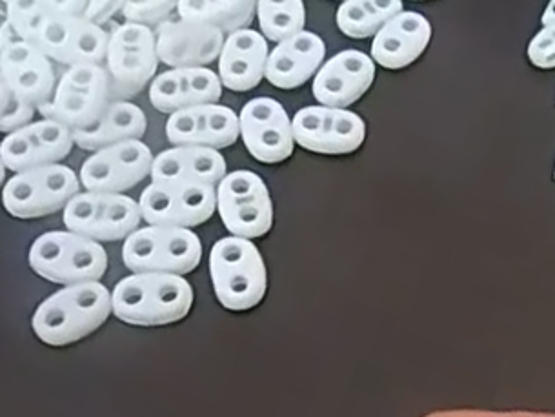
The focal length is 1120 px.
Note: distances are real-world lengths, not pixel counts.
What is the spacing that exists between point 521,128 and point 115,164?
127mm

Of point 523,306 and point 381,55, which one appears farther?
point 381,55

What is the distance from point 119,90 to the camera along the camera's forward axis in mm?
357

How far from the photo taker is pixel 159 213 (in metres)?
0.336

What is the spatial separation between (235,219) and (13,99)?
82 mm

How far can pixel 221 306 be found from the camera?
32.3 centimetres

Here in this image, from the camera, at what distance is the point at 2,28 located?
1.222 ft

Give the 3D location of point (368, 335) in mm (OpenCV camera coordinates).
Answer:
(26, 37, 319)

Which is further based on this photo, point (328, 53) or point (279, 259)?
point (328, 53)

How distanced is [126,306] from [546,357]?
0.122 metres

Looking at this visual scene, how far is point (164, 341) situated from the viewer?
321 mm

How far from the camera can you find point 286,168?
347 mm

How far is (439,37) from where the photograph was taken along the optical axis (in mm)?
368

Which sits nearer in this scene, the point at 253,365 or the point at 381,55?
the point at 253,365

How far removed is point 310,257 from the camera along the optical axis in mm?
329

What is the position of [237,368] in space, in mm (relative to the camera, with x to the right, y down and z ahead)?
(-11, 45, 316)

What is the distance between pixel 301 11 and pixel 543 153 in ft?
0.311

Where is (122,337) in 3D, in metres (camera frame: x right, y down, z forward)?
(-0.044, 0.037, 0.323)

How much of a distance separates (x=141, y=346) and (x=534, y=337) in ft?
0.372

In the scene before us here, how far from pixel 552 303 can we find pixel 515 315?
1.2 cm

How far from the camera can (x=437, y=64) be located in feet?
1.193
